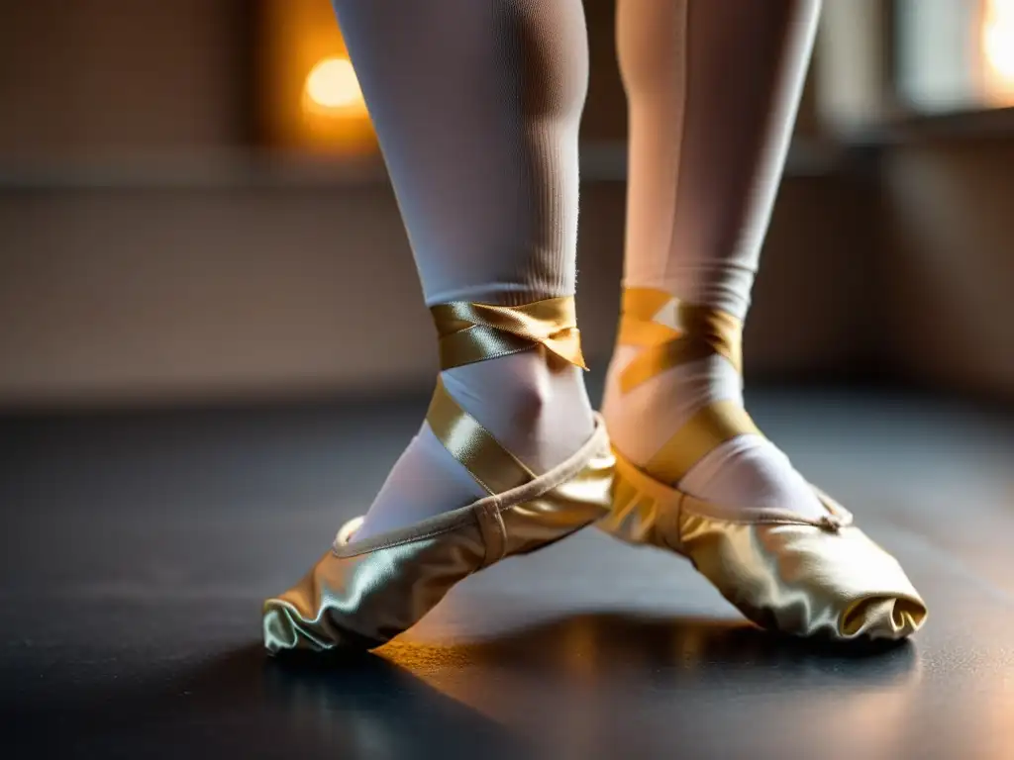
(1) What's the camera's distance to the gold satin ballet slipper @ column 458, row 535?
1) 104 centimeters
2) 315 centimeters
3) 218 centimeters
4) 150 centimeters
Solution: 1)
(2) For this image, determine the depth of the point at column 375, row 38.
1) 63 centimeters
2) 25 centimeters
3) 100 centimeters
4) 39 centimeters
Solution: 3)
(3) Camera distance of the point at column 551, row 294?
1) 54 centimeters
2) 104 centimeters
Solution: 2)
(4) Give the depth of the point at column 549, row 250 relative to the camera.
1) 168 centimeters
2) 277 centimeters
3) 102 centimeters
Solution: 3)
(5) Compute the depth of the point at column 459, row 501 in camera coordinates.
1) 104 centimeters
2) 203 centimeters
Solution: 1)
(6) What is the Euclidean distance between the gold satin ballet slipper @ column 458, row 535 and the point at column 459, row 501?
1) 17 centimeters
2) 8 centimeters
3) 4 centimeters
4) 2 centimeters
Solution: 4)
(7) Tell me the distance between the point at column 551, row 294 and the point at column 375, row 38.
1) 175 centimeters
2) 36 centimeters
3) 17 centimeters
4) 80 centimeters
Solution: 3)
